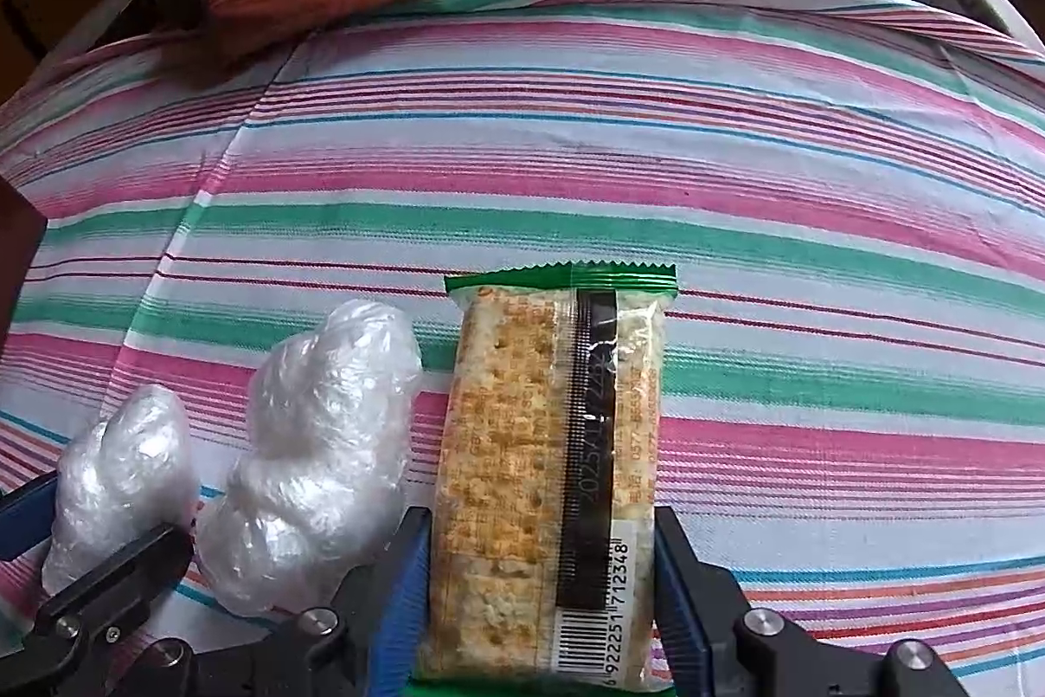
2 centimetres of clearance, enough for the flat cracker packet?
no
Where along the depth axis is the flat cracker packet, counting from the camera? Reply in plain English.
Estimated at 10.9 centimetres.
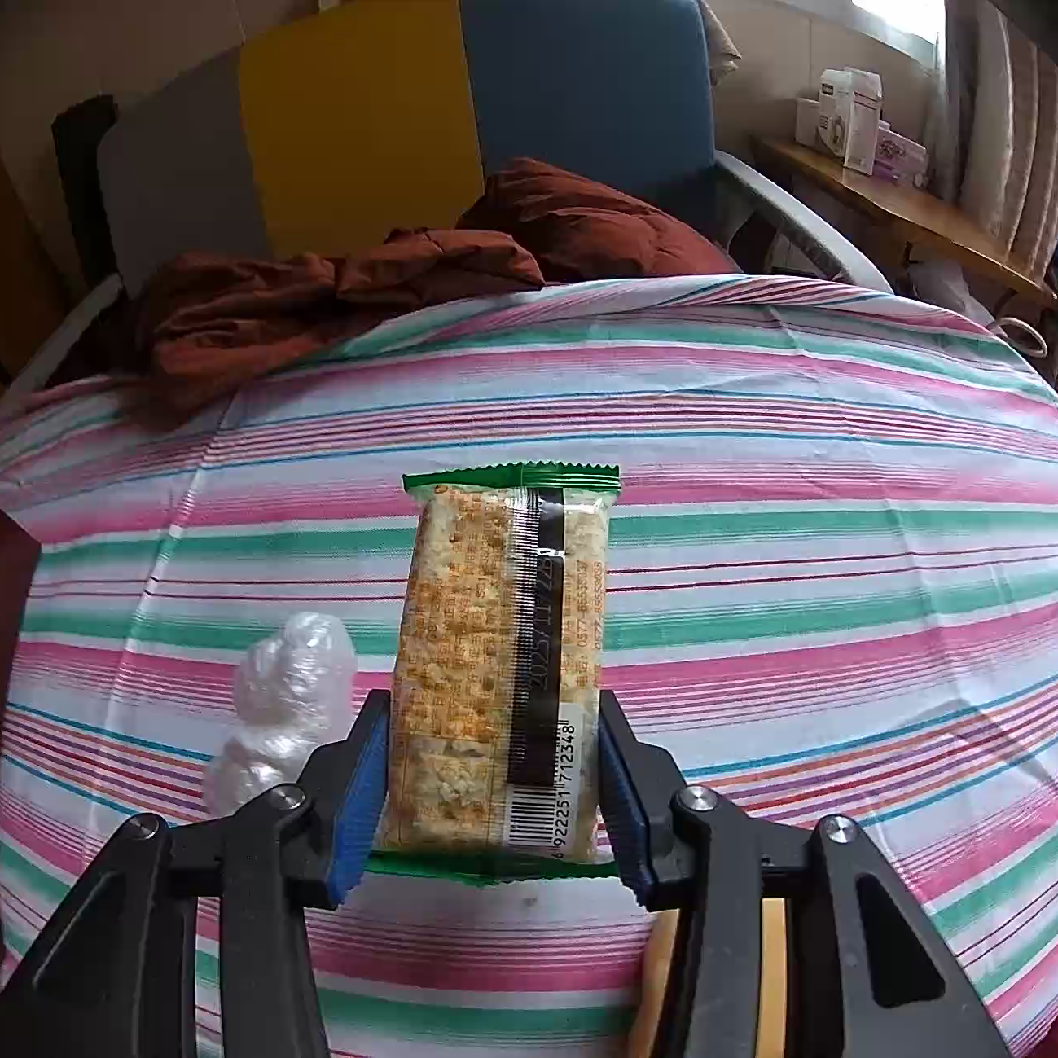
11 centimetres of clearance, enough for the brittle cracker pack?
yes
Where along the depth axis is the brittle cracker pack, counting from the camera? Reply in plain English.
Estimated at 11.0 centimetres.
